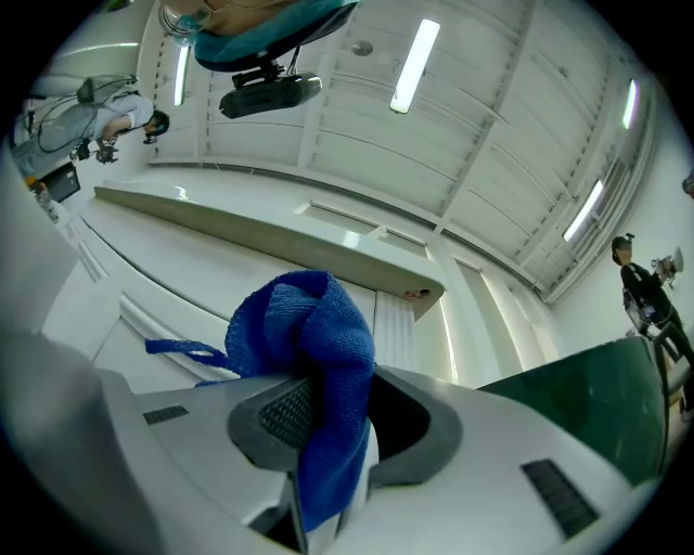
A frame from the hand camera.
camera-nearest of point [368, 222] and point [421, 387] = point [421, 387]
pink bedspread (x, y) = Not in this picture
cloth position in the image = [345, 377]
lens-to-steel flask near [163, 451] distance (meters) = Not found
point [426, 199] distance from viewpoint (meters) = 1.92
